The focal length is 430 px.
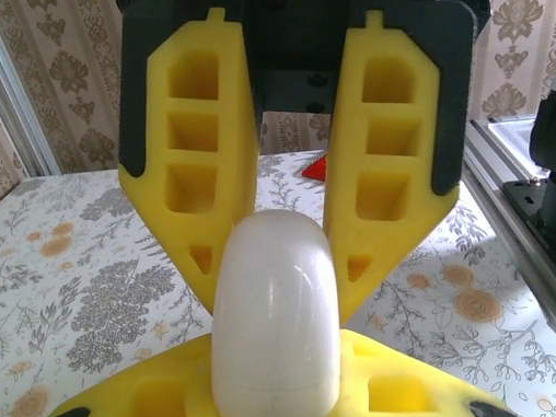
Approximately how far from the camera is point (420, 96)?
8.6 cm

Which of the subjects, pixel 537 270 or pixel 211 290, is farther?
pixel 537 270

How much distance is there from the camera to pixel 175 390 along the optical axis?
70 millimetres

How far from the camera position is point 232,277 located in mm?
67

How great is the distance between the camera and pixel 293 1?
0.343 ft

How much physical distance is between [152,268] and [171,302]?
0.066 metres

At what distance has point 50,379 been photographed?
14.73 inches

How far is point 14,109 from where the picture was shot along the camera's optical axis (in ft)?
2.331

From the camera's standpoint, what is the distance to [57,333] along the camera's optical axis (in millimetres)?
419

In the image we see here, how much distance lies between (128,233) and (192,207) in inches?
19.29

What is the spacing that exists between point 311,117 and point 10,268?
49.0 centimetres

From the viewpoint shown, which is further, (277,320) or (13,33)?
(13,33)

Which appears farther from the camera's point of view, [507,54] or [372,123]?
[507,54]

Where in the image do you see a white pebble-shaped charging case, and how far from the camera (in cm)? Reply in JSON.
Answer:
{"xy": [274, 321], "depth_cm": 6.0}

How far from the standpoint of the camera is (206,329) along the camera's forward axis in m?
0.400

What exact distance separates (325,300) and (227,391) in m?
0.019

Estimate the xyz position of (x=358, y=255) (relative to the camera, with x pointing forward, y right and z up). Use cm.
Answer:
(8.7, 1.6, -1.0)

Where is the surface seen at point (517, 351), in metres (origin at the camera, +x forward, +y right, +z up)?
(0.340, 0.189, -0.114)
